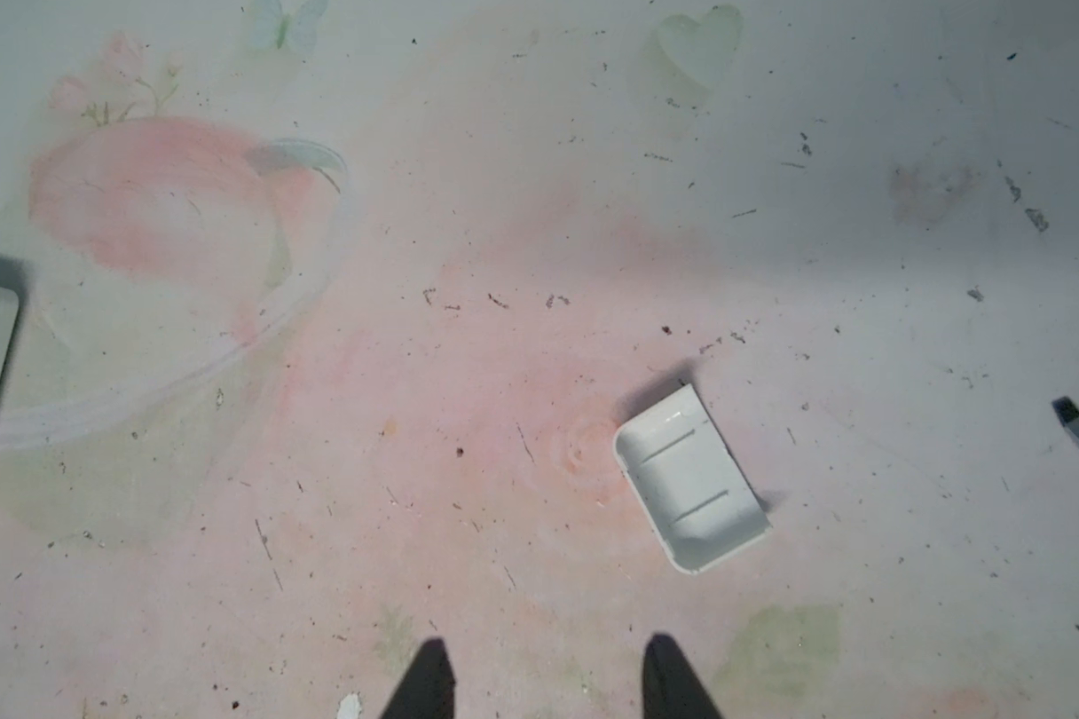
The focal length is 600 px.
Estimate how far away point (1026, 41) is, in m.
0.221
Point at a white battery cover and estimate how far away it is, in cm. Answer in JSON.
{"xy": [689, 488], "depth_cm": 22.4}
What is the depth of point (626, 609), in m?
0.226
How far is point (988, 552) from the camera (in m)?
0.204
